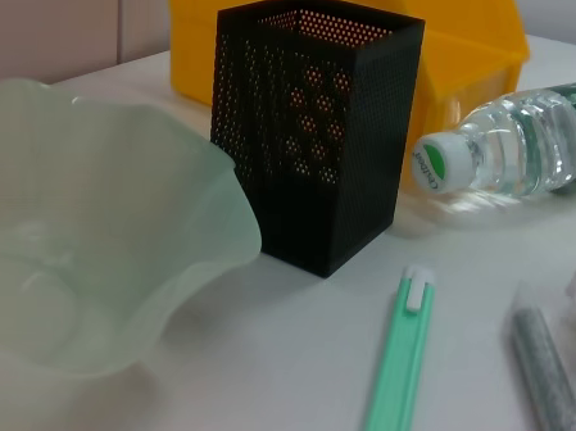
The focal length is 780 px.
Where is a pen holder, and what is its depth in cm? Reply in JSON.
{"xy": [314, 80], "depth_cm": 32.5}
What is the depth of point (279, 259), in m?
0.363
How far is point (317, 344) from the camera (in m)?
0.308
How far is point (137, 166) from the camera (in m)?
0.350
